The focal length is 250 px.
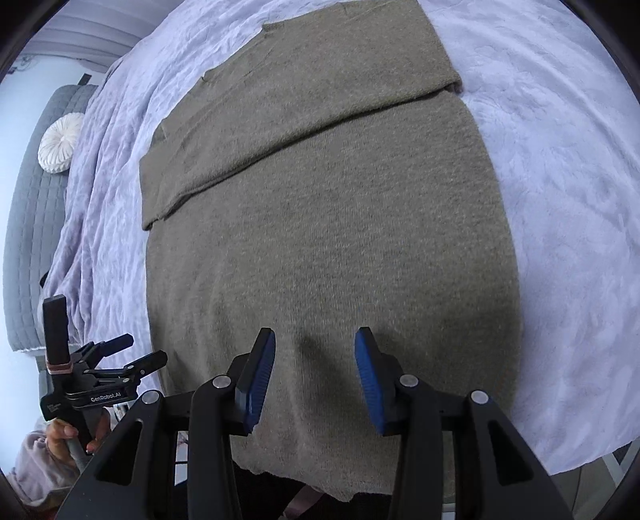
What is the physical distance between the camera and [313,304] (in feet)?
0.527

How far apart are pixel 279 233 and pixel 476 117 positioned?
0.166 metres

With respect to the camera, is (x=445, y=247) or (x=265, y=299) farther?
(x=265, y=299)

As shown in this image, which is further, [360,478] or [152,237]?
[152,237]

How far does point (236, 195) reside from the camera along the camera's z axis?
20.1 cm

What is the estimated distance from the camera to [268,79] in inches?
7.57

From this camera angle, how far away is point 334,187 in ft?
0.518

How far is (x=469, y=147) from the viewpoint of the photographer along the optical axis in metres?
0.115

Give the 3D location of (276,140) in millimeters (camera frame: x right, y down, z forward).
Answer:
(-31, -110, 182)

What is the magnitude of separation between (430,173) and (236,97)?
0.226m

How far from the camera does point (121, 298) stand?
35.7cm

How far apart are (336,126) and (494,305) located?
159 mm

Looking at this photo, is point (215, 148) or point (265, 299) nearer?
point (265, 299)

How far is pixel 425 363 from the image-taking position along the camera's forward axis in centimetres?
12.5

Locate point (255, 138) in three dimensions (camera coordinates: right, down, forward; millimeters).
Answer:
(-52, -120, 194)

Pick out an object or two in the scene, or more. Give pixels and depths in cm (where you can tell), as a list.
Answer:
- garment [328,224]: 15.9 cm
- blanket [560,200]
- grey padded headboard [36,208]
- round white cushion [60,142]

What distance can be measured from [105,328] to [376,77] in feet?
2.254

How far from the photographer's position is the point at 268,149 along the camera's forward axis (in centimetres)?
18.6
